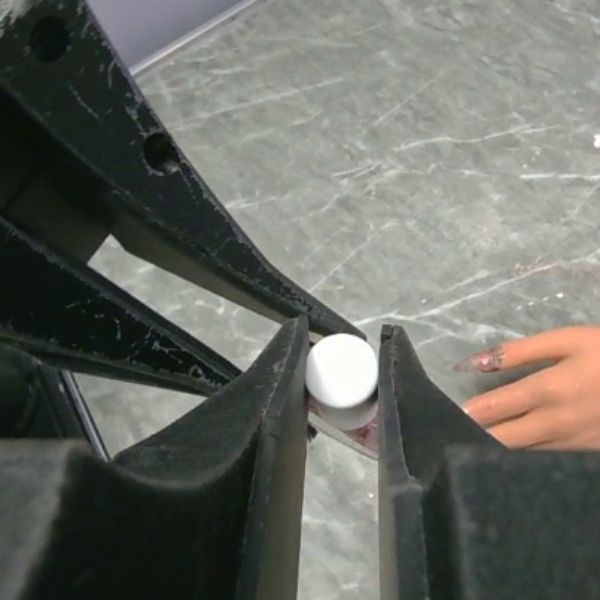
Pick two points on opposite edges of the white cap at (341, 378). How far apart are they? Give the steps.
True size: about 1.5 cm
Endpoints: (341, 334), (341, 408)
Size in pixels = 408 - 334 = 74 px
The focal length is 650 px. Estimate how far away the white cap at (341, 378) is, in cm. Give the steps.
Depth = focal length * true size / size in pixels = 650 * 1.5 / 74 = 13.2 cm
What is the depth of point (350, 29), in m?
0.603
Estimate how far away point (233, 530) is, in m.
0.063
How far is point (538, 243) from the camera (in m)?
0.474
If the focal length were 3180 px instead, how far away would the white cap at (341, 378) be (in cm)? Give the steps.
Depth = focal length * true size / size in pixels = 3180 * 1.5 / 74 = 64.5 cm
